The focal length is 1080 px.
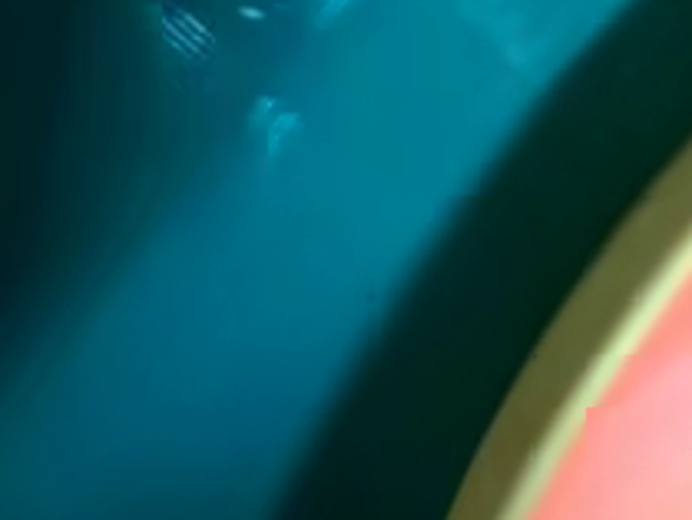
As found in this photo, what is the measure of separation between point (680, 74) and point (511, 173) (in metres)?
0.015

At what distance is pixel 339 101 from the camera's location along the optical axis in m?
0.078

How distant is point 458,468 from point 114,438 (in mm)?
29

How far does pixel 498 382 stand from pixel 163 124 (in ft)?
0.113

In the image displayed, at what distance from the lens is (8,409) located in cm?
7.7

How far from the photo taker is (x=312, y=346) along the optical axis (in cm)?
8.3

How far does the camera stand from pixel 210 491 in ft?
0.275

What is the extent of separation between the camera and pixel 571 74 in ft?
0.271

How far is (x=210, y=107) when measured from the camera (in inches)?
2.98

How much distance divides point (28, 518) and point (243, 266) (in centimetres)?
2.5

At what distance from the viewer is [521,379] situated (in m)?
0.088

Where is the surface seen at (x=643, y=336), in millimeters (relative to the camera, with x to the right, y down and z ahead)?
(25, 6, 88)

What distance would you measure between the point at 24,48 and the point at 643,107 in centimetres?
4.6

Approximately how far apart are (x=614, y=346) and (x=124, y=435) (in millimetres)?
40

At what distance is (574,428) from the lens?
89 millimetres

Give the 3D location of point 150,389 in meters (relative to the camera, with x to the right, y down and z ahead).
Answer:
(-0.014, 0.010, 0.080)

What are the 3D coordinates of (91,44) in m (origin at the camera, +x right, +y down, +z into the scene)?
(-0.016, -0.013, 0.071)

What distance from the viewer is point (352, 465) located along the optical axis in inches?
3.41
